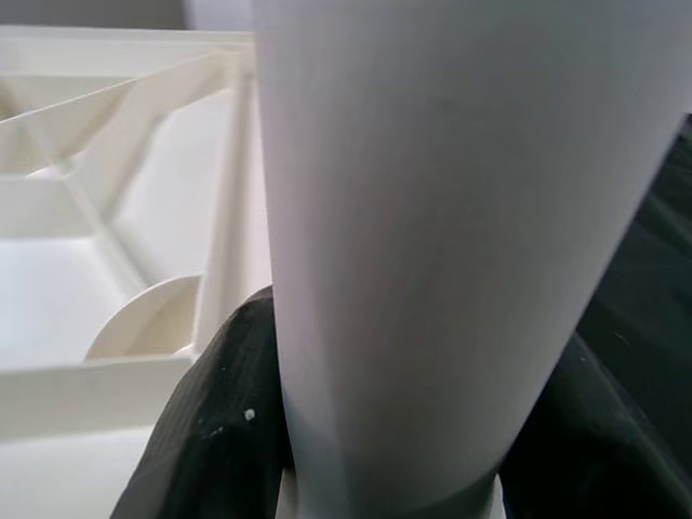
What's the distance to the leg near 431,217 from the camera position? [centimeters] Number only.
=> 4.8
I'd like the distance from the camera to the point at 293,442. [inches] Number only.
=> 2.5
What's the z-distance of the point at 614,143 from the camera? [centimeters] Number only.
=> 4.6
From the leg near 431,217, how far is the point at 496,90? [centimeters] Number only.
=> 1.4
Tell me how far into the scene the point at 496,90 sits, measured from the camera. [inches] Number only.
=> 1.6
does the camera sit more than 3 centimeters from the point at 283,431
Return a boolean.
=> True
